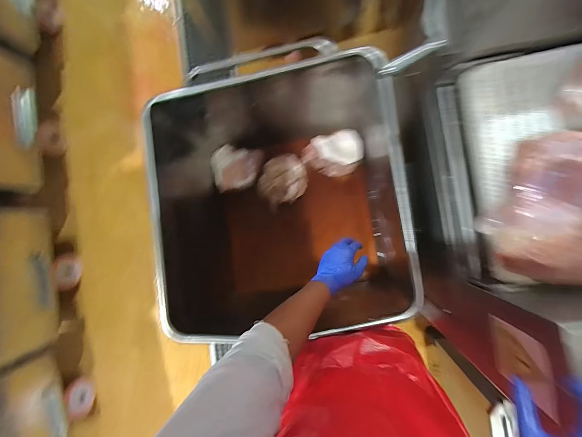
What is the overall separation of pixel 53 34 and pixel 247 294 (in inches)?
61.29

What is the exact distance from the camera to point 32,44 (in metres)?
1.27

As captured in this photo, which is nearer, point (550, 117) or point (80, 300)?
point (550, 117)

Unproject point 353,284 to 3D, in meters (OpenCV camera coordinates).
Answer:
(0.225, 0.241, 1.005)

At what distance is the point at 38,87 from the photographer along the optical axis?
1.29 meters

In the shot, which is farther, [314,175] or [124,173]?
[124,173]

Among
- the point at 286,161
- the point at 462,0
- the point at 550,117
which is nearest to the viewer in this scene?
the point at 462,0

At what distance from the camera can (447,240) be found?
604mm

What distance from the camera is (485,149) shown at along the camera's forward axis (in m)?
0.49

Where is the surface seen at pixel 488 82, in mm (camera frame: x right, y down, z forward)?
(350, -242, 491)

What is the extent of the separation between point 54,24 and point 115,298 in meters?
1.42

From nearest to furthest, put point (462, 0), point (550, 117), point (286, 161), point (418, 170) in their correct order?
1. point (462, 0)
2. point (550, 117)
3. point (418, 170)
4. point (286, 161)

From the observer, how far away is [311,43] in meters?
0.72

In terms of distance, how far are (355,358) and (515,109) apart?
516mm

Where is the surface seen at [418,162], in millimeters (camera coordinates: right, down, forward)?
(389, -170, 845)

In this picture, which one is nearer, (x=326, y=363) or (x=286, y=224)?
(x=326, y=363)

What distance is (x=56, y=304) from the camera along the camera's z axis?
1.30m

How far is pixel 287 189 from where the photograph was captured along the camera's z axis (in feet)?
3.63

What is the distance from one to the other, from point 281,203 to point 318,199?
159mm

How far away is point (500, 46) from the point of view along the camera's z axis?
1.514ft

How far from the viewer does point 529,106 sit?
0.47 metres

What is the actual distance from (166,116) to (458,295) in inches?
35.40

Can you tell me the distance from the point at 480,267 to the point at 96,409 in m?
1.92
